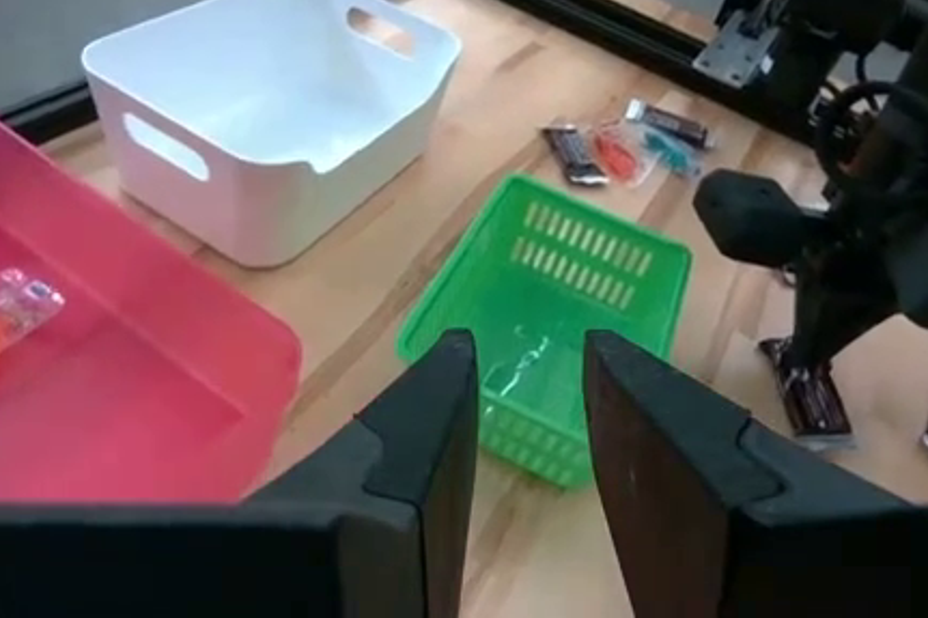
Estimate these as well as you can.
range to the basket seen at (270,97) from gripper tips	0.425 m
